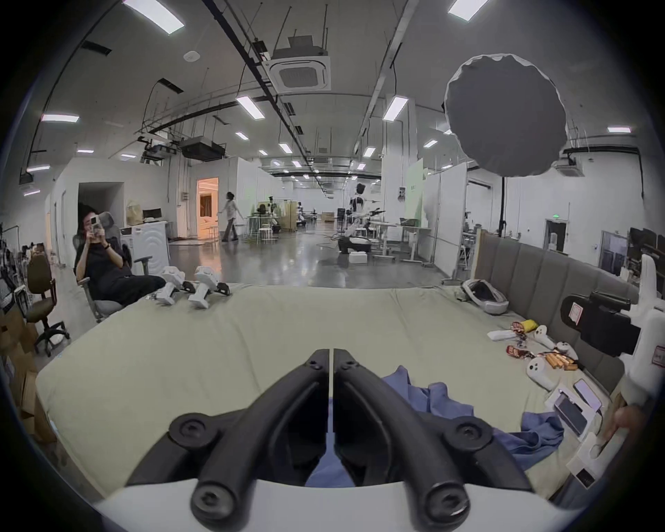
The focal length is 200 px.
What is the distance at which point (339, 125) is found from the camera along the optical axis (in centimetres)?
606.2

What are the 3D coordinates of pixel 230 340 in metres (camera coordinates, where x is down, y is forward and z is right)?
(0.239, 0.553, -0.328)

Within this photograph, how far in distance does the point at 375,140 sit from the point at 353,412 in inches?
304.04

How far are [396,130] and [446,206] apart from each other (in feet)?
13.290

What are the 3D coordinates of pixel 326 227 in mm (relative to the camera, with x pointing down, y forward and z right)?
(-1428, 6921, -227)

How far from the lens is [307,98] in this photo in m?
4.856

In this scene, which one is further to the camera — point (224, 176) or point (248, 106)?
point (224, 176)

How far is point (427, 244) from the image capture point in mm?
3746

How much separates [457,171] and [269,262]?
3.572 metres

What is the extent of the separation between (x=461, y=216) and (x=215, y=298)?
2948 mm

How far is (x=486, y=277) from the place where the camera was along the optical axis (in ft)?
3.063

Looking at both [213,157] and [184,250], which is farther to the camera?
[213,157]

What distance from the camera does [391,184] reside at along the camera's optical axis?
18.112 feet

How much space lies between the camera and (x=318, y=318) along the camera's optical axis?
2.424 ft

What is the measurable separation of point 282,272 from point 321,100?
5.901 meters

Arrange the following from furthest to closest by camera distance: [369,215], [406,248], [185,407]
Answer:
1. [406,248]
2. [369,215]
3. [185,407]

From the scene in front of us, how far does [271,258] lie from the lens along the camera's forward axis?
386.7cm

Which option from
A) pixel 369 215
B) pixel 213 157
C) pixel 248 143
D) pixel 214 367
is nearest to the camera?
pixel 214 367

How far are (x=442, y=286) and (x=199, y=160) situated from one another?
8.498m

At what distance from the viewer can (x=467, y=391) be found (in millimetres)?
361

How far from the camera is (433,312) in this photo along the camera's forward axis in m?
0.786

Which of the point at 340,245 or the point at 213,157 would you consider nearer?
the point at 340,245

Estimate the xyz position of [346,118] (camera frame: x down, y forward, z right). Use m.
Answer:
(-5.270, 5.672, 0.499)
